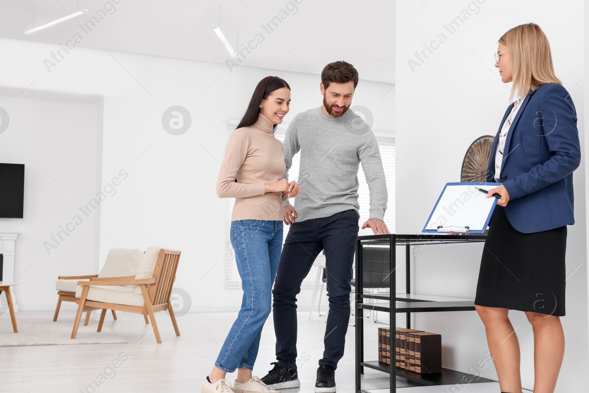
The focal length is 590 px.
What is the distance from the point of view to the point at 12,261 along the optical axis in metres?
6.71

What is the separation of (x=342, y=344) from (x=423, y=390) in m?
0.41

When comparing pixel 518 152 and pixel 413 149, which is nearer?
pixel 518 152

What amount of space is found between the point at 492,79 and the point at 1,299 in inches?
243

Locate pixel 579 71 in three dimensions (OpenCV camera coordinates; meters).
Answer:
(1.10, -0.48, 2.37)

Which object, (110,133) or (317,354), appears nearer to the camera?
(317,354)

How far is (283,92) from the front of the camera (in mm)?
2481

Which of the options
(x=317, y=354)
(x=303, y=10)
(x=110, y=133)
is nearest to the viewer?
(x=317, y=354)

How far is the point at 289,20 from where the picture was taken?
19.2 feet

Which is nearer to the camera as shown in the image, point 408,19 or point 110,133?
point 408,19

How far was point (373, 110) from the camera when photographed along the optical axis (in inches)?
320

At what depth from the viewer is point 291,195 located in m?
2.38

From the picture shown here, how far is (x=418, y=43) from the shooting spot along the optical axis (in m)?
3.28

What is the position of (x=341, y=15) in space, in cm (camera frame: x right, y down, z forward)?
(44, -173, 575)

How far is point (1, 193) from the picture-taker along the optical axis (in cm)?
673

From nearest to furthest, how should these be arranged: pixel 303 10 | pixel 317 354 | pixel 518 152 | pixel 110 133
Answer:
pixel 518 152
pixel 317 354
pixel 303 10
pixel 110 133

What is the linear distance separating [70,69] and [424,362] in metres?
5.59

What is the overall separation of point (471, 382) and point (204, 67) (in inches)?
217

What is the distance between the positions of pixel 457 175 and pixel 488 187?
90 cm

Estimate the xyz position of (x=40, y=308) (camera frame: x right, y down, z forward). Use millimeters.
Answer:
(-2972, 1310, 6783)

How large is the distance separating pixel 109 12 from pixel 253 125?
390cm

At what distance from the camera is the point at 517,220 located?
206cm

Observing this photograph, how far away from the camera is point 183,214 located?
6984 millimetres
